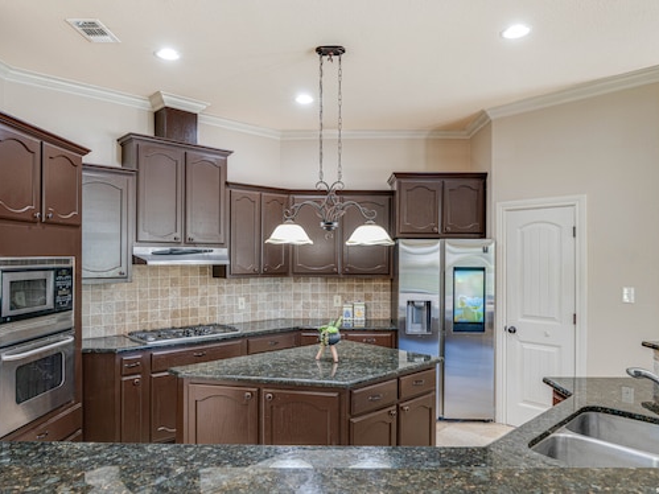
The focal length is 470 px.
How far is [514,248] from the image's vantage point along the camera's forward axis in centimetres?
431

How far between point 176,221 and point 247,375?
6.30 feet

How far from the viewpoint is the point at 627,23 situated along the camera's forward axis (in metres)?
2.77

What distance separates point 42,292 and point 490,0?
300cm

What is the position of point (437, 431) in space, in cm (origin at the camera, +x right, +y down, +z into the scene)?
(96, 163, 417)

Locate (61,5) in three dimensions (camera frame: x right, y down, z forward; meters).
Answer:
(-1.48, -1.33, 2.62)

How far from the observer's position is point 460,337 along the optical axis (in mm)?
4382

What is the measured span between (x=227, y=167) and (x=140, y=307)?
161 centimetres

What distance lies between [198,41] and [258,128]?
2.03 m

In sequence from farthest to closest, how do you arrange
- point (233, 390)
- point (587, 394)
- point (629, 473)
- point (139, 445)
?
point (233, 390), point (587, 394), point (139, 445), point (629, 473)

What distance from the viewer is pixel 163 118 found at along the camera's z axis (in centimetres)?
419

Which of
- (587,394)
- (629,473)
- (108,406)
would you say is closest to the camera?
(629,473)

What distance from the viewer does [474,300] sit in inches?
172

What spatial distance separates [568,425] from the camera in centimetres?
179

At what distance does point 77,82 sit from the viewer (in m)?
3.77

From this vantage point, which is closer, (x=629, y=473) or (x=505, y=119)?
(x=629, y=473)

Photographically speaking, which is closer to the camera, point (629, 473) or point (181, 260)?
point (629, 473)

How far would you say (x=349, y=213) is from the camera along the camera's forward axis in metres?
4.89

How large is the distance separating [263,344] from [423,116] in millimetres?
2684

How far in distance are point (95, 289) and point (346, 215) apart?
7.97ft

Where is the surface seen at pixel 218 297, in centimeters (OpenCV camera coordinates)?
(-110, 51, 470)

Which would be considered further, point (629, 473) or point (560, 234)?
point (560, 234)

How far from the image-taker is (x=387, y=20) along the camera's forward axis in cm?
276
